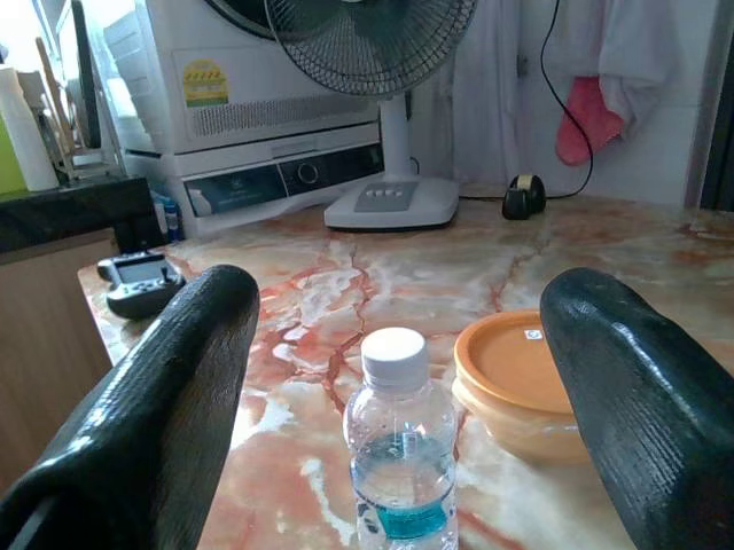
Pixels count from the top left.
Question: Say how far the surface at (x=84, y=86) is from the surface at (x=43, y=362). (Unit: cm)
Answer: ~59.7 cm

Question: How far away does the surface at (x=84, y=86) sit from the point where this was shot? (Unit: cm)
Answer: ~97.9 cm

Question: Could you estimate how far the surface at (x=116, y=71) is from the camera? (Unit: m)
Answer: ~1.121 m

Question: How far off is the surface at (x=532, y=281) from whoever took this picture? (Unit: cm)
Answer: ~56.5 cm

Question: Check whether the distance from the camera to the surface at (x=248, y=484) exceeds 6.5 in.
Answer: yes

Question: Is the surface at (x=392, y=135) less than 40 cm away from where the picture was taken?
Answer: no

